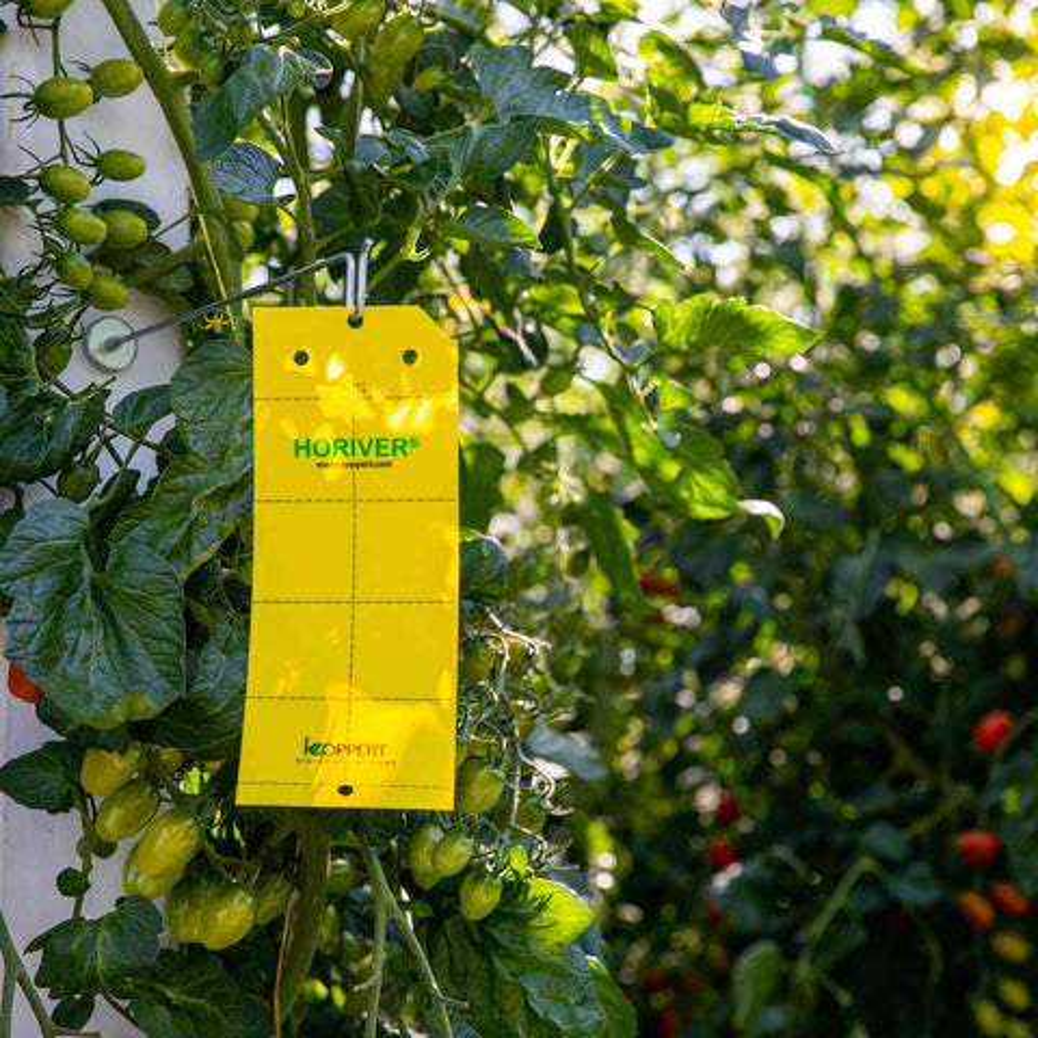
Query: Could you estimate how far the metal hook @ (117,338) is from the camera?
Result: 44.2 inches
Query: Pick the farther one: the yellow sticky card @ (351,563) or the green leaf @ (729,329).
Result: the green leaf
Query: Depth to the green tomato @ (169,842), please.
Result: 40.1 inches
